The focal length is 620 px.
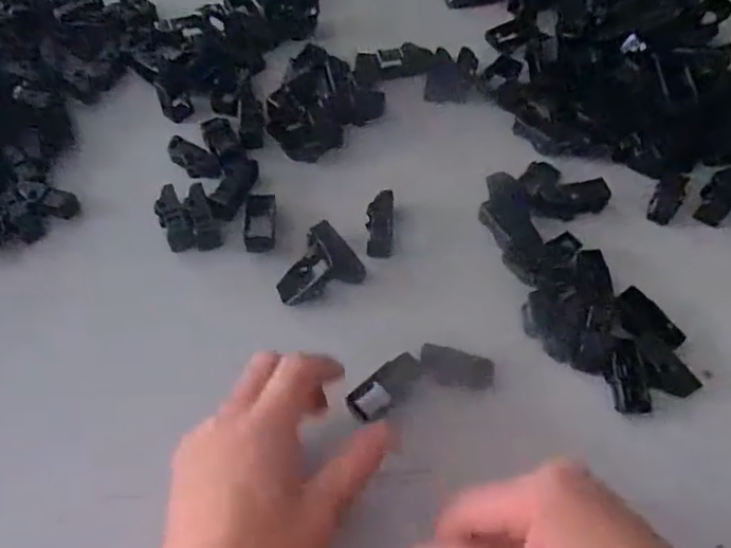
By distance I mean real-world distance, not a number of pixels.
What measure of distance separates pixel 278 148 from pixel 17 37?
0.253 metres

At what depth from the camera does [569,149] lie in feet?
1.673

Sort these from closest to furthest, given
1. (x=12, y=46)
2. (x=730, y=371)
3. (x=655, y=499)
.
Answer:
(x=655, y=499)
(x=730, y=371)
(x=12, y=46)

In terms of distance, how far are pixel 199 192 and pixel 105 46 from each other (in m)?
0.189

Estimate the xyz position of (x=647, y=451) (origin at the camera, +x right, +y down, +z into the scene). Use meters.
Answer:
(0.169, 0.107, 0.386)

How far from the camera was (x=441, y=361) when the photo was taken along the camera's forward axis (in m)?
0.395

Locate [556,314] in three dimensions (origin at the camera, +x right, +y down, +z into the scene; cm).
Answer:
(12.6, 2.7, 42.2)

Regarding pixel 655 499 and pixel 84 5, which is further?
pixel 84 5

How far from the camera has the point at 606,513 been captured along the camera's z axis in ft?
0.967

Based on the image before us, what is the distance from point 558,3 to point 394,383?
1.324ft

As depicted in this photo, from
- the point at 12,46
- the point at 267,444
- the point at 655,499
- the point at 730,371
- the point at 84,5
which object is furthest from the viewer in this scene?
the point at 84,5

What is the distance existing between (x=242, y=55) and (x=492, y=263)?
285mm

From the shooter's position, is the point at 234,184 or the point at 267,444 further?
the point at 234,184

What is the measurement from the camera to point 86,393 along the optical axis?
1.740 ft

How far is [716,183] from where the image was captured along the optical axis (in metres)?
0.487

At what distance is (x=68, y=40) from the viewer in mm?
522

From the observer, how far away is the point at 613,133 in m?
0.511

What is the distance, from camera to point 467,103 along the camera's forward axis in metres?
0.522

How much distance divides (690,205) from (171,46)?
0.443m

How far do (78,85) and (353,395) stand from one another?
0.345 metres

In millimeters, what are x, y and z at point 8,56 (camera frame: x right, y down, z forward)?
(-293, -179, 489)

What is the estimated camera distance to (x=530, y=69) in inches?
21.29

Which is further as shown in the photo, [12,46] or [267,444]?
[12,46]
